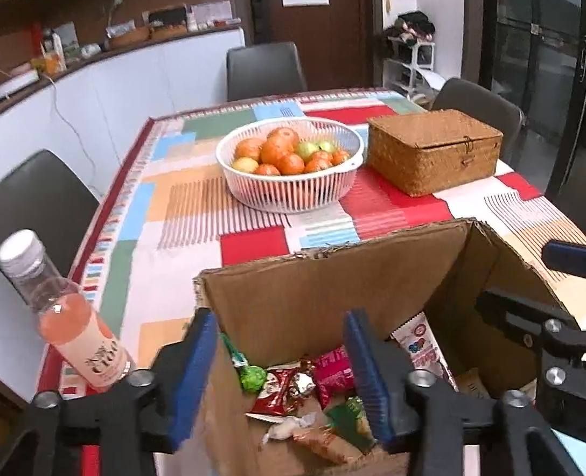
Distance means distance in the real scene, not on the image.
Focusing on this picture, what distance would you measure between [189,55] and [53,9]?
108.6cm

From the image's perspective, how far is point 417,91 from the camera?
188.3cm

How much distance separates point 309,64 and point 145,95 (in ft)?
3.926

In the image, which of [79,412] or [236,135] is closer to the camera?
[79,412]

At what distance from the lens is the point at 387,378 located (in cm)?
8.3

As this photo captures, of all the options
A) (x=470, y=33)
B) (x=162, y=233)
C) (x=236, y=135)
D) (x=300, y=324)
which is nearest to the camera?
(x=300, y=324)

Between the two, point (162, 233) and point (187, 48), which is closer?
point (162, 233)

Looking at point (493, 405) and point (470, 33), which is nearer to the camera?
point (493, 405)

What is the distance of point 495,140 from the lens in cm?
54.0

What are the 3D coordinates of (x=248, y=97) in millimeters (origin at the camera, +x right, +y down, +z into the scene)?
(-210, -676, 1483)

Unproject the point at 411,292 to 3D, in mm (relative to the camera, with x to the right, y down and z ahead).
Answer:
(107, 49, 283)

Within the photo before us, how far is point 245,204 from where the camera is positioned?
0.541 m

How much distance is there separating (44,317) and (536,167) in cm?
195.4

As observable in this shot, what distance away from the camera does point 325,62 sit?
218.4 cm

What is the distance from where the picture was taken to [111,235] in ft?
1.619

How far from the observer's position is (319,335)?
28.8 centimetres

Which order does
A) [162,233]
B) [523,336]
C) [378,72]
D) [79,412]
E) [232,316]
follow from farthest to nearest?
1. [378,72]
2. [162,233]
3. [232,316]
4. [523,336]
5. [79,412]

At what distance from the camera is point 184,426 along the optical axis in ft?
0.241

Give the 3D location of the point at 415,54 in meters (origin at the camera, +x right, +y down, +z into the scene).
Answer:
(0.790, -1.160, 1.771)

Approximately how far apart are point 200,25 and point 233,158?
157.5cm

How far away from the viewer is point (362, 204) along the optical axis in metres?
0.529

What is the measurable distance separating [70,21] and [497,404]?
243.4 centimetres

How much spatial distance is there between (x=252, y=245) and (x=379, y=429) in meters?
0.404
